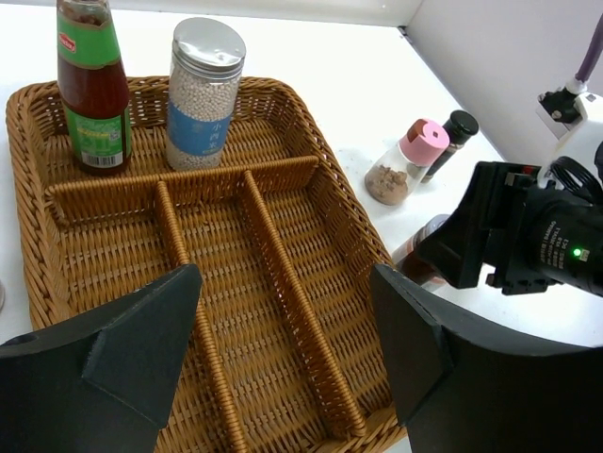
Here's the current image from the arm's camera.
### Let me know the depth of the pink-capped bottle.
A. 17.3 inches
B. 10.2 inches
A. 17.3 inches

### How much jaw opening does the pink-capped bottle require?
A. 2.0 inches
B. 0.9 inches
A. 2.0 inches

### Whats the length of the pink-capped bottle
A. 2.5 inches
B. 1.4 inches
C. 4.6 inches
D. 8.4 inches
C. 4.6 inches

